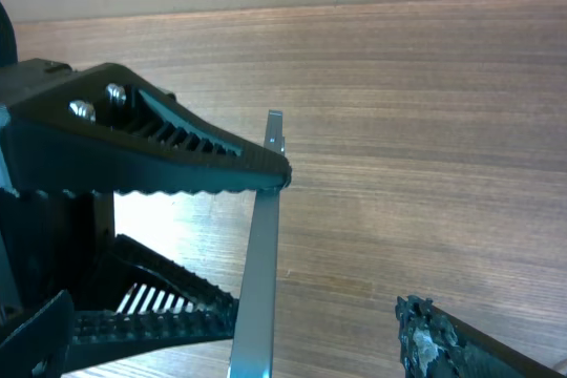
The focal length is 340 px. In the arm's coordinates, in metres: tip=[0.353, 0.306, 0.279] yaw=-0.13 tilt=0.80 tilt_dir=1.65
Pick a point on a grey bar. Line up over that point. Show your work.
Grey bar: at (251, 363)
Where the gripper would land: (294, 312)
Offset right in the picture ≈ 0.008 m, after correcting for the viewing angle (in raw pixels, the point is left of the landing spot)
Offset up in the picture ≈ -0.010 m
Picture right, in the arm's axes = (cos(yaw), sin(yaw)) = (cos(-0.13), sin(-0.13)) = (0.992, -0.130)
Picture up, in the arm's axes = (-sin(yaw), cos(yaw)) = (0.130, 0.992)
Move = offset right × picture right + offset up × picture up = 0.008 × (0.992, -0.130) + (-0.010) × (0.130, 0.992) = (0.007, -0.011) m
Goal = tip + move = (0.353, 0.306) + (0.007, -0.011) = (0.360, 0.295) m
Length of the move = √(0.007² + (-0.011)²) = 0.013 m
Lined up already (within 0.02 m)? 0.013 < 0.02, so yes
